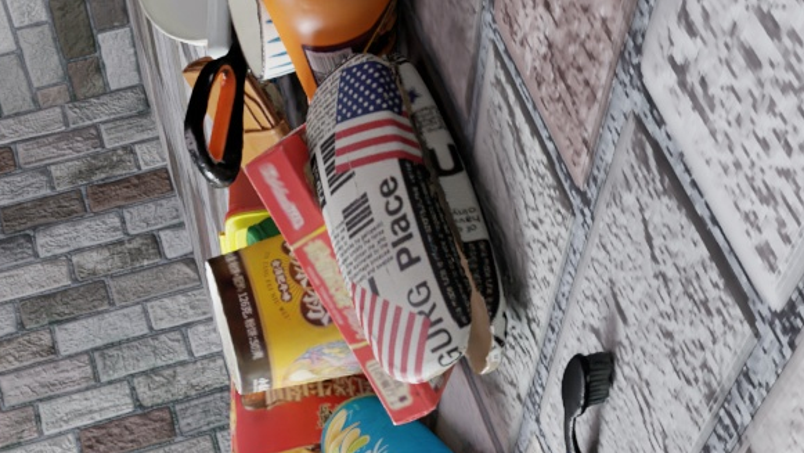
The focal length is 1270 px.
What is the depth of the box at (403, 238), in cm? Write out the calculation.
Opposite edges: (345, 62), (449, 371)
Actual size ~ 15.0 cm
Size in the image = sqrt((449 - 345)**2 + (371 - 62)**2) = 326 px
Distance = focal length * actual size / size in the image = 1270 * 15.0 / 326 = 58.4 cm
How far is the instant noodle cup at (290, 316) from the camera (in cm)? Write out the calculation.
Opposite edges: (270, 236), (309, 384)
Actual size ~ 10.1 cm
Size in the image = sqrt((309 - 270)**2 + (384 - 236)**2) = 153 px
Distance = focal length * actual size / size in the image = 1270 * 10.1 / 153 = 83.8 cm
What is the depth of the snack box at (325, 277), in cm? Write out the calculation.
Opposite edges: (271, 146), (421, 417)
Actual size ~ 16.0 cm
Size in the image = sqrt((421 - 271)**2 + (417 - 146)**2) = 310 px
Distance = focal length * actual size / size in the image = 1270 * 16.0 / 310 = 65.5 cm
